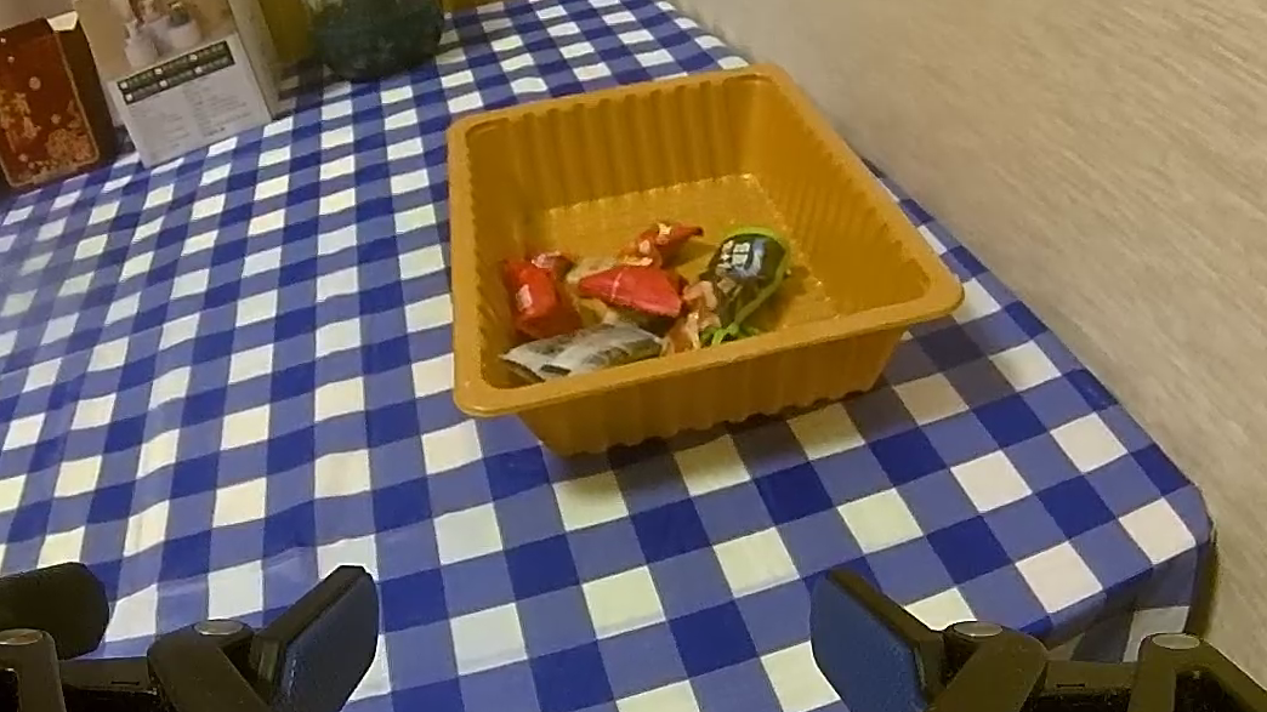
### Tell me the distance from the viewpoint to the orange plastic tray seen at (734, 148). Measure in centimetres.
Depth: 57.3 cm.

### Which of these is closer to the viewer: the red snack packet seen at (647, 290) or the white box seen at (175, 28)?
The red snack packet sits closer.

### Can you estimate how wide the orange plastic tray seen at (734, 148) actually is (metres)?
That'd be about 0.215 m.

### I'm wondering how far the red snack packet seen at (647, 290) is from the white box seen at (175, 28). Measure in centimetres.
Just about 52.7 cm.

